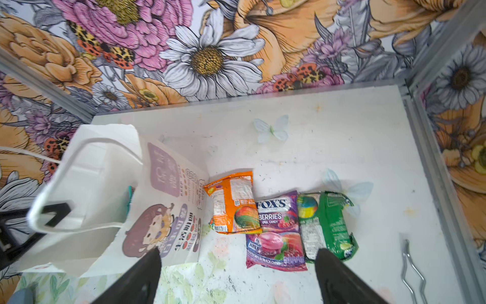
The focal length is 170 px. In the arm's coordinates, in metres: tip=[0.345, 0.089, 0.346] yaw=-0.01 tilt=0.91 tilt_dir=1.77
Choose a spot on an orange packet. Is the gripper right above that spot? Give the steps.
Orange packet: at (235, 214)
Where the gripper would land: (272, 246)
Gap right in the picture ~ -0.076 m
Gap up in the picture ~ 0.061 m
Picture right, in the arm's axes = (cos(yaw), sin(yaw)) = (cos(-0.01), sin(-0.01)) = (1.000, -0.010)
Picture up, in the arm's axes = (-sin(yaw), cos(yaw)) = (0.010, 1.000)
Move = gap right * picture right + gap up * picture up = -0.076 * (1.000, -0.010) + 0.061 * (0.010, 1.000) = (-0.075, 0.062) m
Goal = tip + move = (0.345, 0.089) + (-0.075, 0.062) = (0.270, 0.151) m
Length of the move = sqrt((-0.075)**2 + 0.062**2) = 0.097 m
Lined up (within 0.02 m)? 0.097 >= 0.02, so no
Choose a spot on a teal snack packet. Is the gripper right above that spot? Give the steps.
Teal snack packet: at (319, 207)
Where the gripper would land: (272, 246)
Gap right in the picture ~ 0.104 m
Gap up in the picture ~ 0.069 m
Picture right, in the arm's axes = (cos(yaw), sin(yaw)) = (cos(-0.01), sin(-0.01)) = (1.000, -0.010)
Picture up, in the arm's axes = (-sin(yaw), cos(yaw)) = (0.010, 1.000)
Move = gap right * picture right + gap up * picture up = 0.104 * (1.000, -0.010) + 0.069 * (0.010, 1.000) = (0.105, 0.068) m
Goal = tip + move = (0.345, 0.089) + (0.105, 0.068) = (0.450, 0.157) m
Length of the move = sqrt(0.105**2 + 0.068**2) = 0.125 m
Lined up (within 0.02 m)? 0.125 >= 0.02, so no
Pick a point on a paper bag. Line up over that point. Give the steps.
Paper bag: at (150, 171)
Where the gripper would land: (272, 246)
Gap right in the picture ~ -0.145 m
Gap up in the picture ~ 0.093 m
Picture right, in the arm's axes = (cos(yaw), sin(yaw)) = (cos(-0.01), sin(-0.01)) = (1.000, -0.010)
Picture up, in the arm's axes = (-sin(yaw), cos(yaw)) = (0.010, 1.000)
Move = gap right * picture right + gap up * picture up = -0.145 * (1.000, -0.010) + 0.093 * (0.010, 1.000) = (-0.144, 0.094) m
Goal = tip + move = (0.345, 0.089) + (-0.144, 0.094) = (0.201, 0.183) m
Length of the move = sqrt((-0.144)**2 + 0.094**2) = 0.172 m
Lined up before moving (within 0.02 m)? 0.172 >= 0.02, so no
